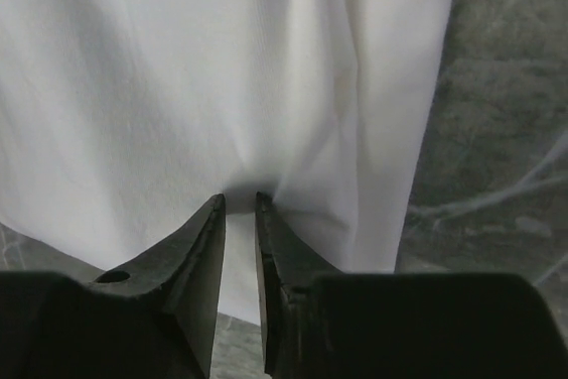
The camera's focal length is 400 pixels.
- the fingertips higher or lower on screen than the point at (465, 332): higher
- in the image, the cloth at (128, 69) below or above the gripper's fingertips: above
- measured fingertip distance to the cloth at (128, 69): 70 millimetres
